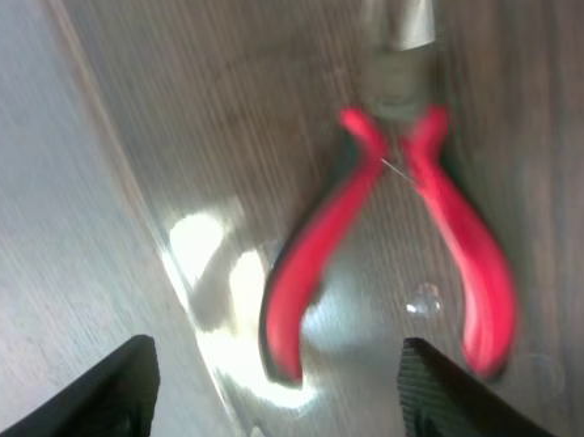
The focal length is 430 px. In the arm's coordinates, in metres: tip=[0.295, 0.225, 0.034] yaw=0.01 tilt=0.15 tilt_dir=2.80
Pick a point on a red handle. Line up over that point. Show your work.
Red handle: pixel (474, 247)
Spot straight below the gripper: (294, 259)
Offset right in the image ≈ 0.053 m
Offset up in the image ≈ 0.009 m
Image right, in the arm's axes = (cos(yaw), sin(yaw)) = (cos(0.01), sin(0.01)) = (1.000, 0.010)
Image up, in the arm's axes = (-sin(yaw), cos(yaw)) = (-0.010, 1.000)
Move = offset right × image right + offset up × image up = 0.053 × (1.000, 0.010) + 0.009 × (-0.010, 1.000) = (0.053, 0.010) m
Target = tip + move = (0.295, 0.225) + (0.053, 0.010) = (0.348, 0.235) m
Distance to move = √(0.053² + 0.010²) = 0.054 m
Lined up before the move (within 0.02 m)? 0.054 ≥ 0.02, so no
